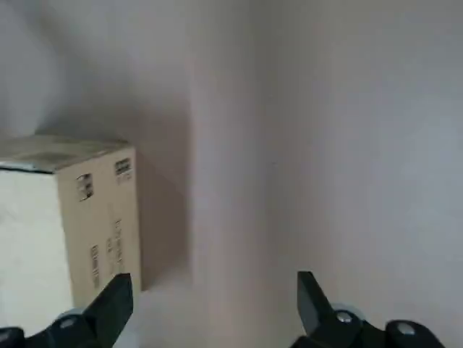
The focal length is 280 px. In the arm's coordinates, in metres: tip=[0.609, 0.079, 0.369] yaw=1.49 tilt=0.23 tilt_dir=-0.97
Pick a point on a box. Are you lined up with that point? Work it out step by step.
Box: at (94, 217)
Spot straight below the gripper: (265, 153)
Error right in the image ~ -0.255 m
Error up in the image ~ -0.083 m
Image right, in the arm's axes = (cos(yaw), sin(yaw)) = (cos(1.49), sin(1.49)) = (0.081, 0.997)
Image up, in the arm's axes = (-sin(yaw), cos(yaw)) = (-0.997, 0.081)
Move = error right * image right + error up * image up = -0.255 * (0.081, 0.997) + (-0.083) * (-0.997, 0.081) = (0.062, -0.261) m
Goal = tip + move = (0.609, 0.079) + (0.062, -0.261) = (0.671, -0.182) m
Length of the move = sqrt(0.062**2 + (-0.261)**2) = 0.268 m
Lined up (within 0.02 m)? 0.268 >= 0.02, so no
